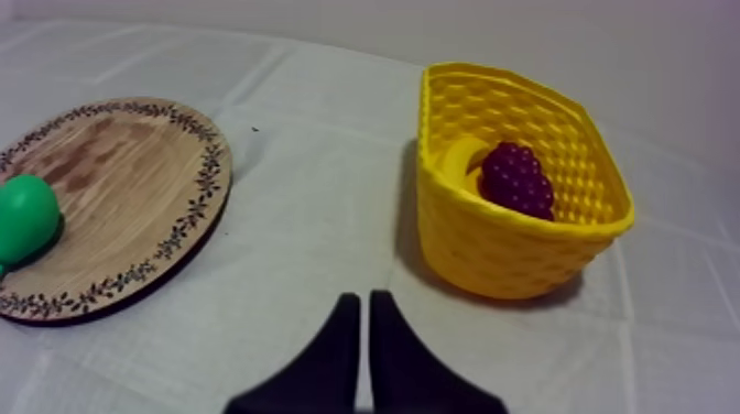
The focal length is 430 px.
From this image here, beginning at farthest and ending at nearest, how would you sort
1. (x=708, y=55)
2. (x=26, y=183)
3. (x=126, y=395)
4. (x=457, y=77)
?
(x=708, y=55) → (x=457, y=77) → (x=26, y=183) → (x=126, y=395)

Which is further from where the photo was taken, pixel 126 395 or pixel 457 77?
pixel 457 77

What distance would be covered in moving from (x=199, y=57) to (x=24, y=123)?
0.267 meters

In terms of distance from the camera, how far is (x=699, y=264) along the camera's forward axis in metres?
0.411

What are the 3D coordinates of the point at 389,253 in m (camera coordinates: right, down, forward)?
(0.006, 0.037, 0.355)

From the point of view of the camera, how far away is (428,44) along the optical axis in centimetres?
60.5

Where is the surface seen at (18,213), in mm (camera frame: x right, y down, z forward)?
(-291, 3, 251)

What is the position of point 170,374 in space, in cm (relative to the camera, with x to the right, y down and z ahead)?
(-14.2, 11.1, 24.6)

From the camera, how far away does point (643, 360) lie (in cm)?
30.8

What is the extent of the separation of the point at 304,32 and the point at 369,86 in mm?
170

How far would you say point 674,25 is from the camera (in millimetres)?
497

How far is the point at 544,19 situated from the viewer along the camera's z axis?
1.794 feet

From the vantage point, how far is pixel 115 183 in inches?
13.88

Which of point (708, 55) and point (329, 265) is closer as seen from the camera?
point (329, 265)

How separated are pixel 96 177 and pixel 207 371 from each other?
0.238 m

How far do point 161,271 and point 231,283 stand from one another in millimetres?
55

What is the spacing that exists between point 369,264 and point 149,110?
1.027ft

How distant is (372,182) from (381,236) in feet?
0.224

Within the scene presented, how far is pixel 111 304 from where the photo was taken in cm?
25.9

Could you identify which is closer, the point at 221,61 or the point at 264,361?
the point at 264,361

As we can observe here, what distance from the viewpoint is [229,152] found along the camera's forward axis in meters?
0.392

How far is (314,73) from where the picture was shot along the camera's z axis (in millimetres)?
553

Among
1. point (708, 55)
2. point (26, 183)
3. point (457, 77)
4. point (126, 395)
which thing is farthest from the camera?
point (708, 55)
